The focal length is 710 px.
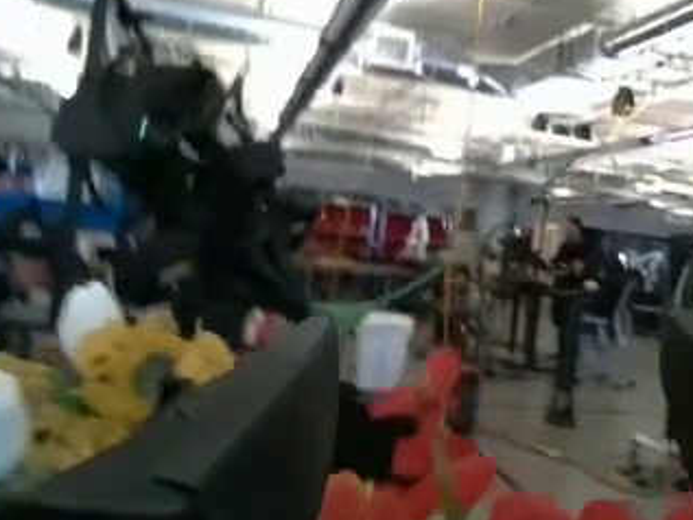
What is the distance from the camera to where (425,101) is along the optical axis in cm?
540.1

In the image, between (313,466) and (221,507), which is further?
(313,466)

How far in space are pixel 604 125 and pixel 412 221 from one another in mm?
1665

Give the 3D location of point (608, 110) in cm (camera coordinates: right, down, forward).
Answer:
(203.1, -115.9, 525.9)

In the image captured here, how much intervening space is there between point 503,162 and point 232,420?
5496mm

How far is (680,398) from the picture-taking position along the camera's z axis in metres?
0.094

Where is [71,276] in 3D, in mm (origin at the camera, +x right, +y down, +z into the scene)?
(-796, 45, 2172)

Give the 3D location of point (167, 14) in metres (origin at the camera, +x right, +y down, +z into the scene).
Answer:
(-1.222, -1.703, 4.987)

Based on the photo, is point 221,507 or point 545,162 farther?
point 545,162

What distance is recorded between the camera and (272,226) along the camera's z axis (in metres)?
0.566

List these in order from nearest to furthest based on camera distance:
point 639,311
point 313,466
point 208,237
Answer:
point 313,466 < point 208,237 < point 639,311

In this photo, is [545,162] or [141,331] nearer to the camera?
[141,331]

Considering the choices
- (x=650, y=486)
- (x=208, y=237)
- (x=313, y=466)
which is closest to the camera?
(x=313, y=466)

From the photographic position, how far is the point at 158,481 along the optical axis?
0.208 feet

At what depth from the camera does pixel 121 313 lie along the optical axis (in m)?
0.397

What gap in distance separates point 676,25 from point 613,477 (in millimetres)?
2668

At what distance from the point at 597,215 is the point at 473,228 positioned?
3.174 ft

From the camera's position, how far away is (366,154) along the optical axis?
5.454m

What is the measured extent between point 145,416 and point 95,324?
0.055 metres

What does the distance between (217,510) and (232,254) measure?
469 mm

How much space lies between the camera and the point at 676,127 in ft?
16.837

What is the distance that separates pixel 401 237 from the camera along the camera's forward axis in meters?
5.421

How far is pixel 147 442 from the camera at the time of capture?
0.071 meters
